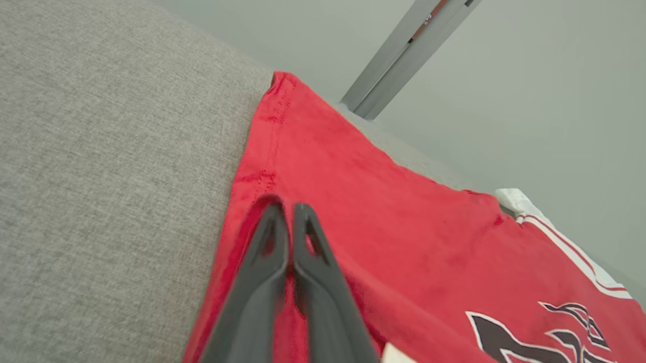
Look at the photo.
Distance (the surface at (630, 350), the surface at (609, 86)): 492 mm.
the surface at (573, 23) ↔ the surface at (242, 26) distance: 493 mm.
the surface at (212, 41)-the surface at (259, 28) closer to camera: The surface at (212, 41).
